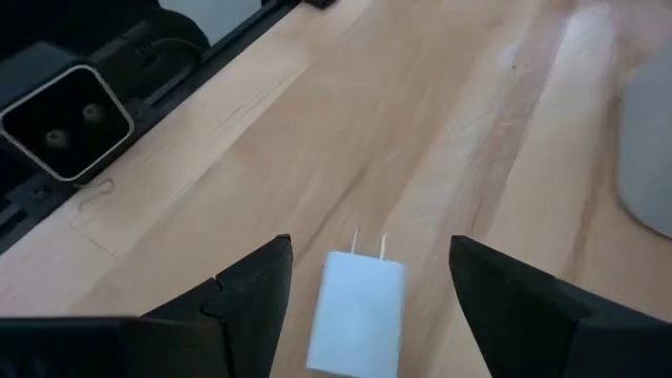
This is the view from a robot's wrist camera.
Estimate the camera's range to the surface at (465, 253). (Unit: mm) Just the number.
91

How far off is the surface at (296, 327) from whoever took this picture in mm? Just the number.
148

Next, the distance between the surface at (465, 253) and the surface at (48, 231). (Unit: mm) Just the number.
186

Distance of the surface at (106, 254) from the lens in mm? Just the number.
157

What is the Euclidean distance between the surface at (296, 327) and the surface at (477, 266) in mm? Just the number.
92

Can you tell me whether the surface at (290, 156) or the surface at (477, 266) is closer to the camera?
surface at (477, 266)

